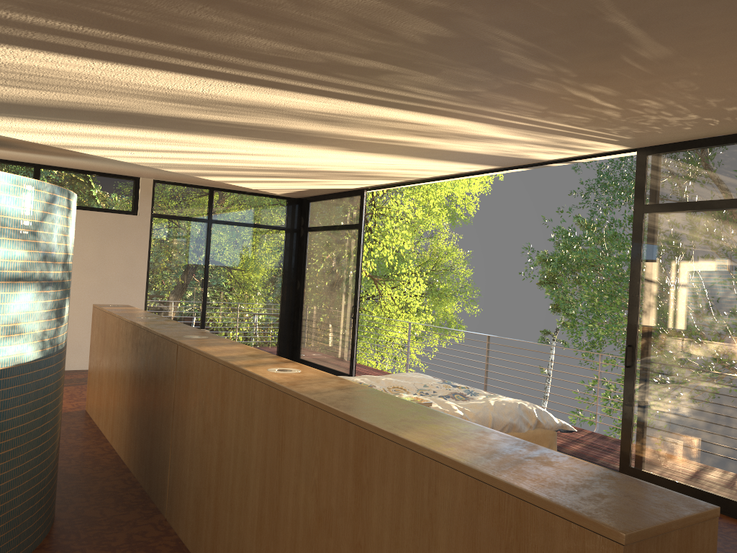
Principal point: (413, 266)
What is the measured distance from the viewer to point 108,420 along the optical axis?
494 cm

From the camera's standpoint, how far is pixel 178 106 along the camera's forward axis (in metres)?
2.12

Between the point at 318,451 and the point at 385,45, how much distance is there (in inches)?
50.2

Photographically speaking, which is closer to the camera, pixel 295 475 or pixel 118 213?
pixel 295 475

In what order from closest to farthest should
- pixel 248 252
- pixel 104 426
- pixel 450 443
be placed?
pixel 450 443 < pixel 104 426 < pixel 248 252

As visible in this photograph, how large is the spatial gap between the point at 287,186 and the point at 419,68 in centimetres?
515

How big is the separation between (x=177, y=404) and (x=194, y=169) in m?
1.65

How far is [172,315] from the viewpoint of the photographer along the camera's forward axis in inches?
339

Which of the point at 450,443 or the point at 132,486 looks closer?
the point at 450,443

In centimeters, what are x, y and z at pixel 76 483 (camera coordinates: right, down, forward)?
(-208, 134, 393)

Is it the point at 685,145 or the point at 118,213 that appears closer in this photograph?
the point at 685,145

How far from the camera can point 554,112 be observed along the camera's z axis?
2787mm

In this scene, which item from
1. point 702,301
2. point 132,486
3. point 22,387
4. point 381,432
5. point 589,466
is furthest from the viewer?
point 702,301

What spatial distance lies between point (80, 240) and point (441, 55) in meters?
7.47

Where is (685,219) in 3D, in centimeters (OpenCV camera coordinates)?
(191, -33, 445)

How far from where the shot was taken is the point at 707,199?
4327mm

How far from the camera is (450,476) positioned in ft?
4.96

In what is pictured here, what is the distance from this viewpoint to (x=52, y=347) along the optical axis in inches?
121

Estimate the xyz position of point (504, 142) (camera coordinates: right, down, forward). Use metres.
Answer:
(0.55, -0.75, 3.86)

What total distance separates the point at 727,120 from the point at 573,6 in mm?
2538

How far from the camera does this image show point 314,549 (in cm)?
205

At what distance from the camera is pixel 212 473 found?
2894 millimetres

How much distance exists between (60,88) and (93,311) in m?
4.54
